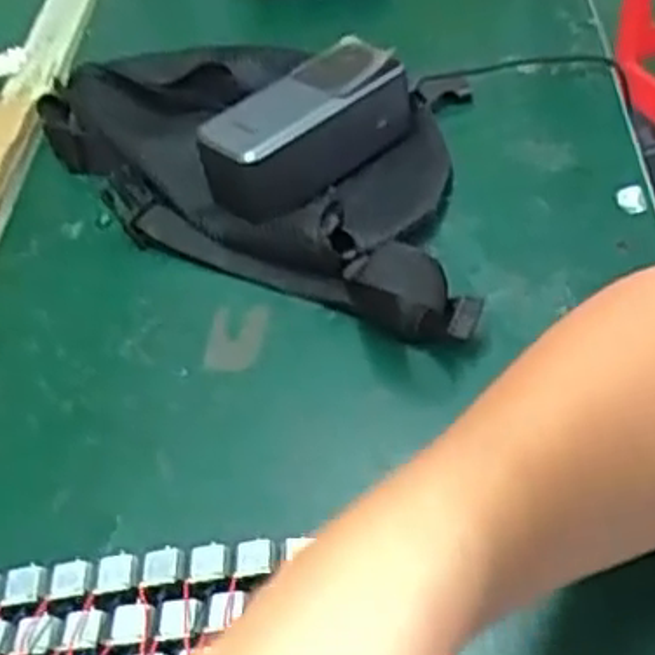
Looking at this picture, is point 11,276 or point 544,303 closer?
point 544,303

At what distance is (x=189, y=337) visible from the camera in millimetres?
562

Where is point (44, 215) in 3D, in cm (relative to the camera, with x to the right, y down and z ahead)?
(-17.3, -6.8, 66.3)

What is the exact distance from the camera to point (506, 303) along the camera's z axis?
544 millimetres

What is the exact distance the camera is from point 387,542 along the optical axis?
0.240 meters

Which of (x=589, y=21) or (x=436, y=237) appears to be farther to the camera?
(x=589, y=21)

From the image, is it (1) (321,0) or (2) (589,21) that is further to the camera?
(1) (321,0)

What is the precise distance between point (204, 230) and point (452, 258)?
15.0 cm

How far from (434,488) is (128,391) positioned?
1.010 feet

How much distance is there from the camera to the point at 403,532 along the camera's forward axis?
0.799 ft

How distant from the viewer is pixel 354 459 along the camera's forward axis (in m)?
0.486

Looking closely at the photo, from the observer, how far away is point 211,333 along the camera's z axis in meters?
0.561

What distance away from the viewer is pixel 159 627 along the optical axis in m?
0.410

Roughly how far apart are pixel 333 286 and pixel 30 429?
172 mm

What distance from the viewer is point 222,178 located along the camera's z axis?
61.0cm

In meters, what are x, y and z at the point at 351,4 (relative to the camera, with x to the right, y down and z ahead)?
(0.021, -0.261, 0.861)

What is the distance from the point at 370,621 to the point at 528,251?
15.32 inches

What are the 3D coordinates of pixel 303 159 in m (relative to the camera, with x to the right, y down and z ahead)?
(-0.012, -0.096, 0.605)

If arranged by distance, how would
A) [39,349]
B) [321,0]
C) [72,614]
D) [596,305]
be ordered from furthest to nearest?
[321,0] → [39,349] → [72,614] → [596,305]

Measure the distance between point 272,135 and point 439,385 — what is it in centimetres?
18.2

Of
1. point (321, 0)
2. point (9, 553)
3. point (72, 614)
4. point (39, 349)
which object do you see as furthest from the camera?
point (321, 0)

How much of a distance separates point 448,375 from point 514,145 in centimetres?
20.6

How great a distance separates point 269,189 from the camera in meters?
0.611
